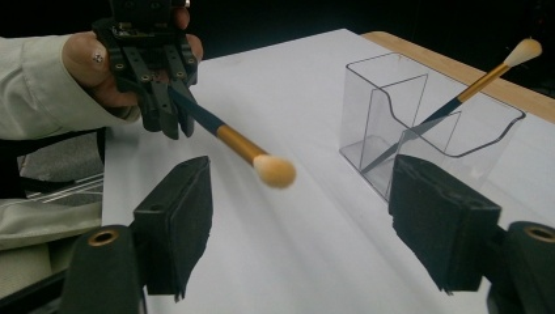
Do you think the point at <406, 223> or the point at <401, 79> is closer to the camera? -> The point at <406, 223>.
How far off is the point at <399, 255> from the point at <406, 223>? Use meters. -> About 0.160 metres.
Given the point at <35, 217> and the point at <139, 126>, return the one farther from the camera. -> The point at <139, 126>.
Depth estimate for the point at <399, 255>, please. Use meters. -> About 0.224 metres.
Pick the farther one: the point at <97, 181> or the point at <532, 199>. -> The point at <97, 181>.
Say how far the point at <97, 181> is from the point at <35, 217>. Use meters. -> About 1.206 metres.
